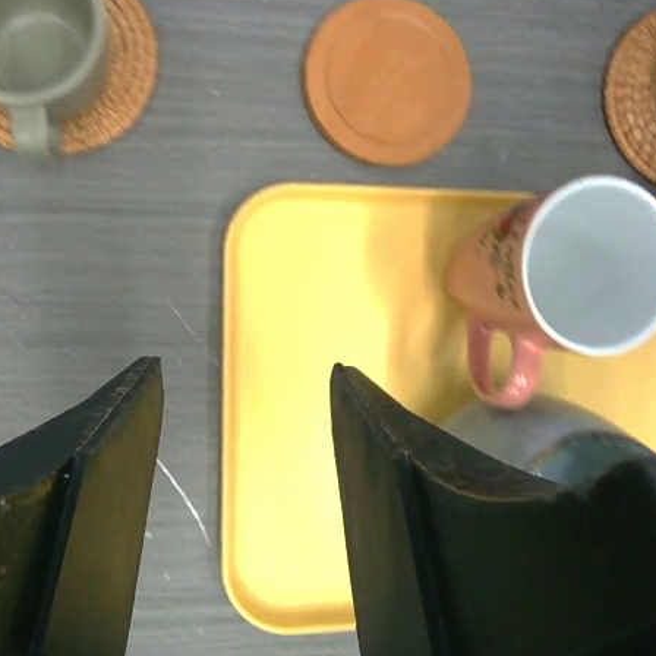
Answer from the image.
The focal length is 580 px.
Q: Scanning the photo from its left edge to its right, does the centre come after or before the wicker coaster at (x=117, y=95)?
A: after
Q: Which side of centre, right or left, is the only one the olive cup at (x=18, y=30) is present in?
A: left
Q: If a crop mistakenly cut the part of the wicker coaster at (x=117, y=95) out of the photo, which half was removed, left or right?
A: left
